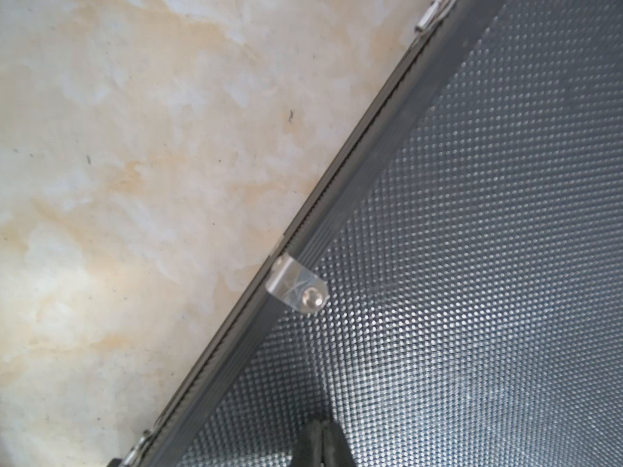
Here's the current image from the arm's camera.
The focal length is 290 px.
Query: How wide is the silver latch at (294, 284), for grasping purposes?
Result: 1.2cm
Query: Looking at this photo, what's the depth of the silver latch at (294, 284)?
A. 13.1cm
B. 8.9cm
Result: B. 8.9cm
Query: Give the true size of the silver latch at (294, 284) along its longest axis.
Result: 2.0cm
